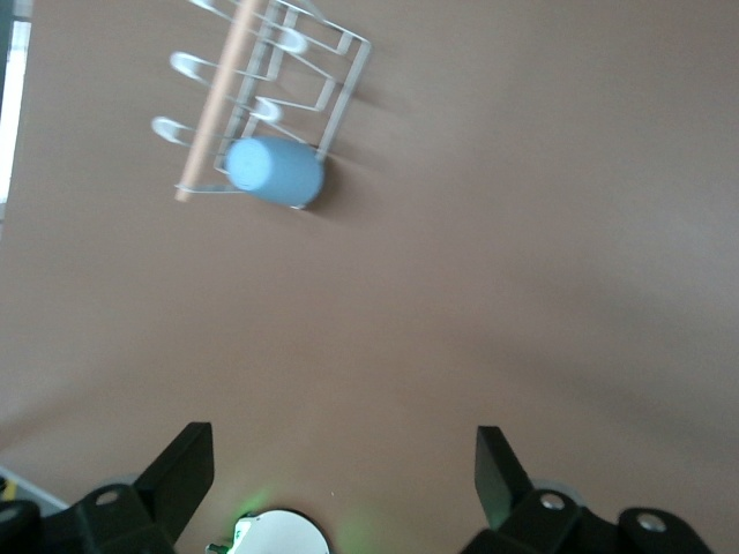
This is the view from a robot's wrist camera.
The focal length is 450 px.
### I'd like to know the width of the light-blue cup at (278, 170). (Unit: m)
0.07

